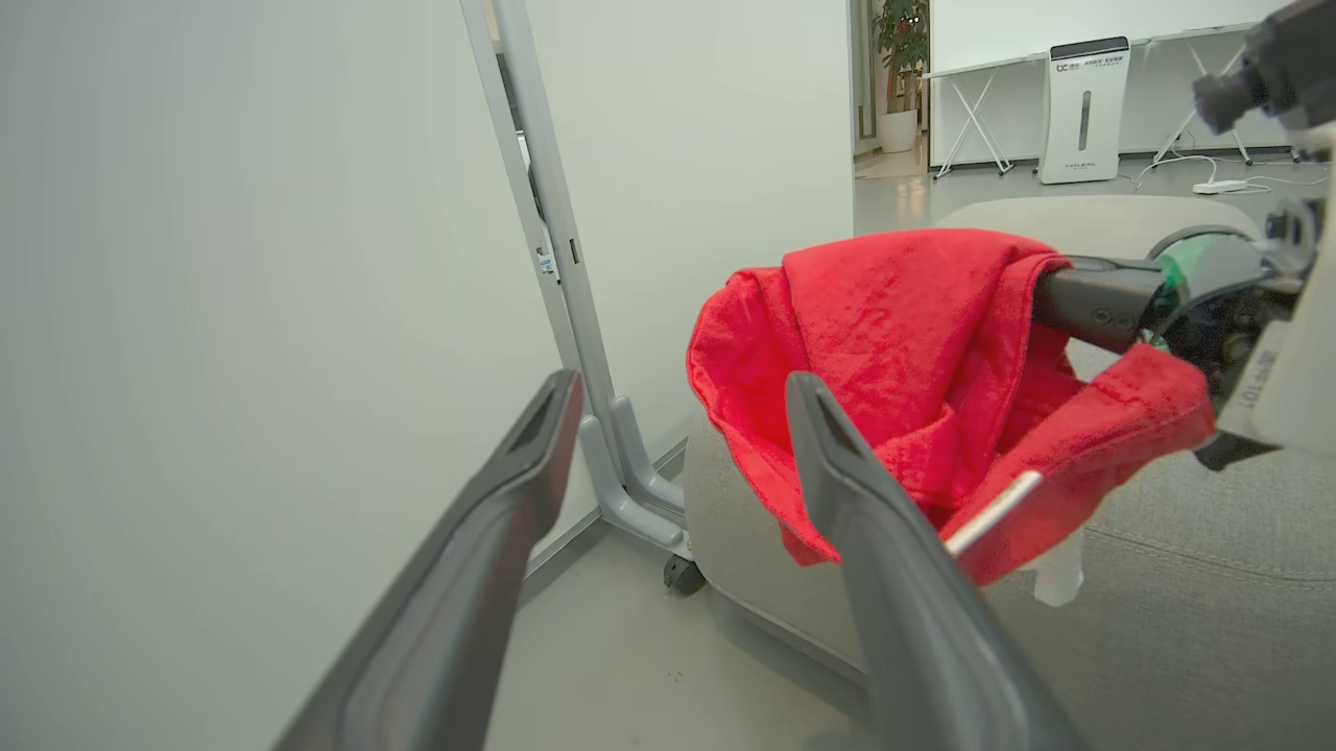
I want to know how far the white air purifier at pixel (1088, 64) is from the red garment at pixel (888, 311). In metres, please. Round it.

about 3.1m

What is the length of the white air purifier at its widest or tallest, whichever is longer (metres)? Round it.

about 0.6m

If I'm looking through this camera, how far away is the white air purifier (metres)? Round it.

about 2.3m

